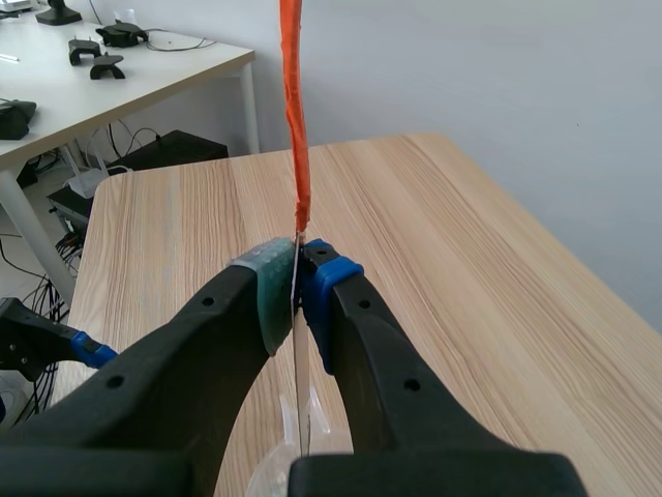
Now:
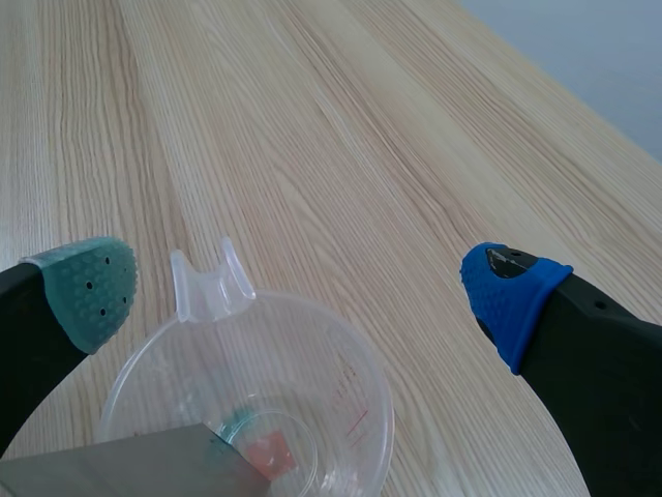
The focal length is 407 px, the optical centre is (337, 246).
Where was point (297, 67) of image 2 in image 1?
[360, 232]
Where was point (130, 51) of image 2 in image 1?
[242, 215]
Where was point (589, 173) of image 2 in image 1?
[589, 335]
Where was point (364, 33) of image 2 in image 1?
[413, 203]
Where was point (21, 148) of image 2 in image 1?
[167, 289]
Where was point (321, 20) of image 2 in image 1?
[380, 191]
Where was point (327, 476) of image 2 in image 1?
out of view
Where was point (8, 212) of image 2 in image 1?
hidden
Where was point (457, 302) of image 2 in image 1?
hidden
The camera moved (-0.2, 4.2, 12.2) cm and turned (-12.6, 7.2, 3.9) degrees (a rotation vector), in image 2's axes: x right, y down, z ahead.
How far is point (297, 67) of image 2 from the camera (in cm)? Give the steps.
Same point in image 1: (360, 232)
Lens distortion: small
With the camera's turn undone = (360, 232) rotated by (12.6, -7.2, -3.9) degrees = (304, 140)
Shift in y = 140 - 67 = 73 px
Pixels from centre = 140 - 246 = -106 px
Depth = (focal length * move down - pixels from centre * move ahead) / shift = (407 * 4.2 - (-106) * 12.2) / 73 = (1709.4 - (-1293.2)) / 73 = 3002.6 / 73 = 41.1 cm
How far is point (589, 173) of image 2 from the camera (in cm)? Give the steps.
Same point in image 1: (589, 335)
Lens distortion: small
With the camera's turn undone = (589, 335) rotated by (12.6, -7.2, -3.9) degrees = (521, 227)
Shift in x = 521 - 589 = -68 px
Pixels from centre = 521 - 337 = 184 px
Depth = (focal length * move right - pixels from centre * move ahead) / shift = (407 * (-0.2) - 184 * 12.2) / (-68) = (-81.4 - 2244.8) / (-68) = -2326.2 / (-68) = 34.2 cm
